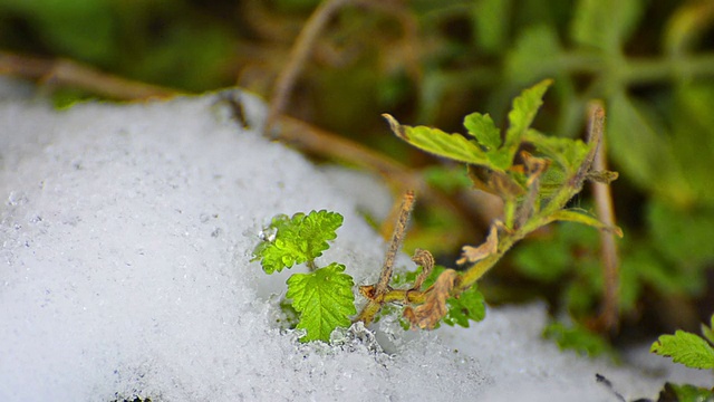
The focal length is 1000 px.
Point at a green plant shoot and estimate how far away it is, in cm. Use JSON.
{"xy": [505, 180], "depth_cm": 21.9}
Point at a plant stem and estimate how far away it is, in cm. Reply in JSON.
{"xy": [546, 210], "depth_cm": 22.2}
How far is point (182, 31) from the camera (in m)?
0.402
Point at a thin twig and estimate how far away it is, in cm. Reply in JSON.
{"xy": [607, 243], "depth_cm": 29.5}
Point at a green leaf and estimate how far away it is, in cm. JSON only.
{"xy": [440, 143], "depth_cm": 23.0}
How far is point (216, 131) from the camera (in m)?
0.283
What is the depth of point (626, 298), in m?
0.307
